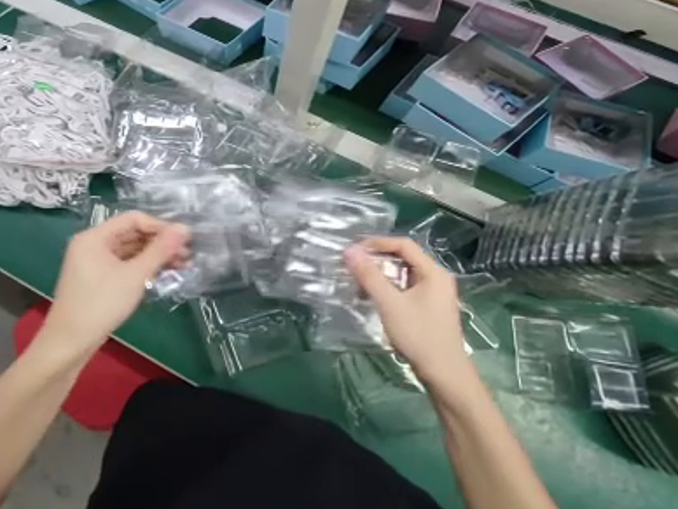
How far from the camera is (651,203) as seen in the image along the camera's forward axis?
47.3cm

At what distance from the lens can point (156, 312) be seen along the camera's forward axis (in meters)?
0.71

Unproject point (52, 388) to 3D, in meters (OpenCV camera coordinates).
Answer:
(-0.170, 0.100, 0.356)

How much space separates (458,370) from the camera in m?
0.41

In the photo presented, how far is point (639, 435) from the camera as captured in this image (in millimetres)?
740

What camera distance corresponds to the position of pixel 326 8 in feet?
1.46

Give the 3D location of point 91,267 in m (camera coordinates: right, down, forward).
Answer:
(-0.159, 0.012, 0.358)

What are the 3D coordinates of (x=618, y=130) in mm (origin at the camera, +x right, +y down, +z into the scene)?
(378, -223, 768)

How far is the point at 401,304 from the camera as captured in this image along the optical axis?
41.4 centimetres

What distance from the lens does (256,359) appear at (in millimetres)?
678

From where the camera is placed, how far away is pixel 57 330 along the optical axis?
0.35 m

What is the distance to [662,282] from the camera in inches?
19.40

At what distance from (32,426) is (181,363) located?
333 mm
